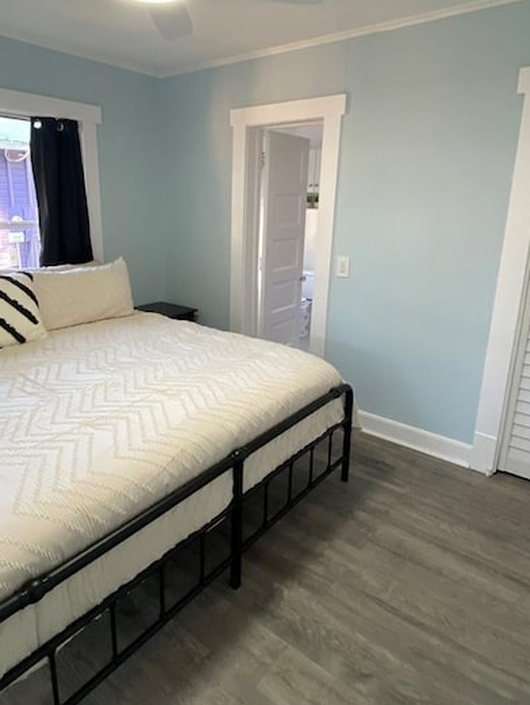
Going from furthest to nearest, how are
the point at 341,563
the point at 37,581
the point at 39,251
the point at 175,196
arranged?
the point at 175,196 > the point at 39,251 > the point at 341,563 > the point at 37,581

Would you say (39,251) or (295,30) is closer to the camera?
(295,30)

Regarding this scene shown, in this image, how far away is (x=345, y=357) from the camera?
3.22m

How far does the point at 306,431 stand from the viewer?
7.30 ft

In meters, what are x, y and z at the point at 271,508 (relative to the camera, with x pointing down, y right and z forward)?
(0.76, 0.02, 2.42)

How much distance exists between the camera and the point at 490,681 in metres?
1.68

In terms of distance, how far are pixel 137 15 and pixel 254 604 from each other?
115 inches

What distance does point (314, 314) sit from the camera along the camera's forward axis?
127 inches

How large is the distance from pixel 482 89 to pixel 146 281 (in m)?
2.78

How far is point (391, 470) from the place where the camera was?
2809 millimetres

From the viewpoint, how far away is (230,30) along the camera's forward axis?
2.58 m

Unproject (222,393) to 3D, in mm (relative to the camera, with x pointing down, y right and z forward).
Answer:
(155, -184, 1923)

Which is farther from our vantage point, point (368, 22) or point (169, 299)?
point (169, 299)

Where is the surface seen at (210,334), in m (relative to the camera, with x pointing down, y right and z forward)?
(-0.13, -0.34, 2.76)

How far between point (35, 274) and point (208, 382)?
4.82ft

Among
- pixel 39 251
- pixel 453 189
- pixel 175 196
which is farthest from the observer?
pixel 175 196

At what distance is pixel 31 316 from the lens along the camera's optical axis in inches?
98.9

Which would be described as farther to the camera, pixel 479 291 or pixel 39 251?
pixel 39 251

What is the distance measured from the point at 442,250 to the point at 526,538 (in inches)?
58.3

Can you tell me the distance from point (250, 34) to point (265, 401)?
7.42 ft

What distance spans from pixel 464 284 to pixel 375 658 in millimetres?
1845

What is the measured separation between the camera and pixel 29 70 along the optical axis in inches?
108

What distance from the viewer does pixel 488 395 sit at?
270 centimetres
